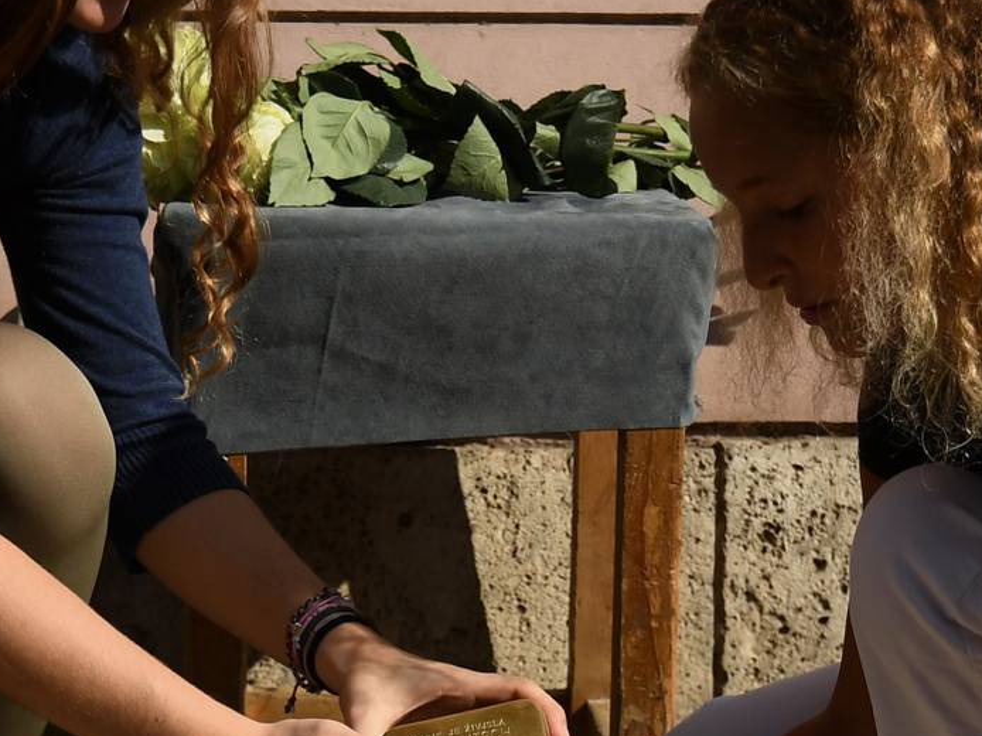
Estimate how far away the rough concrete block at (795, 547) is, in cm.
335.4
